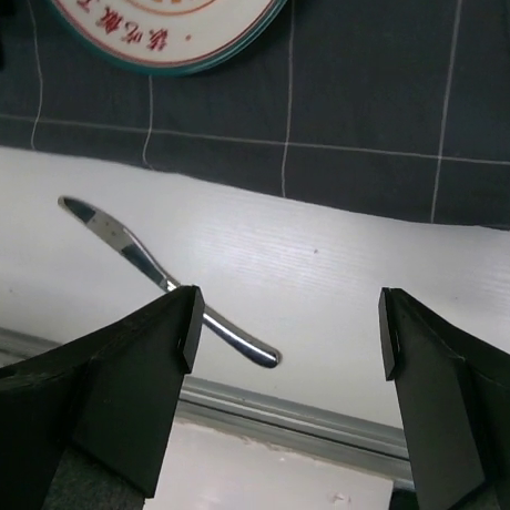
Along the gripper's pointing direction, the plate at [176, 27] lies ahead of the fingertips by 8 inches.
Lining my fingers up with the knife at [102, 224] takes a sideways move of 6 inches left.
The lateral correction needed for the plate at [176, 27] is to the left.
